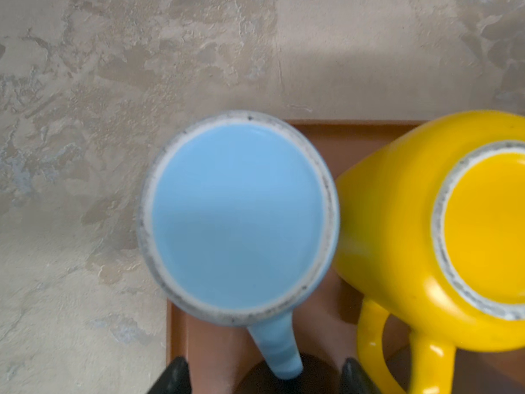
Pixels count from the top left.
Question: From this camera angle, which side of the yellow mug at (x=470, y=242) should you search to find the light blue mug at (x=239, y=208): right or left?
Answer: Left

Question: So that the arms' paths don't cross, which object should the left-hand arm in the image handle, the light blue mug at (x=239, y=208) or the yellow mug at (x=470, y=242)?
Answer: The light blue mug

